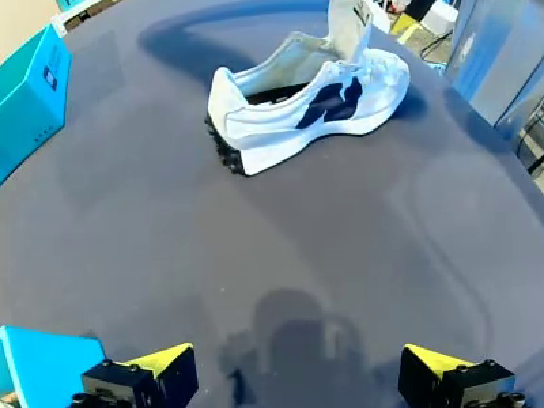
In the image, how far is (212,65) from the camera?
45.3 centimetres

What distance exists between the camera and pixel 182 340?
26.3 centimetres

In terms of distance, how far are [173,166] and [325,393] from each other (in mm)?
320

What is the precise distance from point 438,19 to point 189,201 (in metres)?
2.406

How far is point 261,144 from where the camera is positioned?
314 mm

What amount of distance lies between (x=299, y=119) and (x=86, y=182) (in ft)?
1.047

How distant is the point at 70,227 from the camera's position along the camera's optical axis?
0.337 m

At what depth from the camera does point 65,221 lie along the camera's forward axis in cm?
34.3

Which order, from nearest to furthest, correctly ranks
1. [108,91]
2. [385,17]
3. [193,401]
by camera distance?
1. [193,401]
2. [108,91]
3. [385,17]

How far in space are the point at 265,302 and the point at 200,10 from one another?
0.683 meters

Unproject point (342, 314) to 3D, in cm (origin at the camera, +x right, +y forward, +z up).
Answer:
(6.8, 26.3, -10.9)

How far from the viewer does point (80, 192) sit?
361mm

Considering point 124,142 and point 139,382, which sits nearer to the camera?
point 139,382

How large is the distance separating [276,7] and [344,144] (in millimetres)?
436

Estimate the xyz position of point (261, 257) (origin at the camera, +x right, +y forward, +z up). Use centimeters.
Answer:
(-1.1, 29.6, -5.6)

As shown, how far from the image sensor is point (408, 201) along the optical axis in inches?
12.27

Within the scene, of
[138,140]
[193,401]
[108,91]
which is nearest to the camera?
[193,401]

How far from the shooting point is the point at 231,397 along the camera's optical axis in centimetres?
23.3

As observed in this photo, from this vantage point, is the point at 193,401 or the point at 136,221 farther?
the point at 136,221

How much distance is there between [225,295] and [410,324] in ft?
0.637

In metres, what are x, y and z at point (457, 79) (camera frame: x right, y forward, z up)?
(0.504, 0.633, 0.372)

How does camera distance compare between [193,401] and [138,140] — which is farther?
[138,140]

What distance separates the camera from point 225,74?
0.256 m
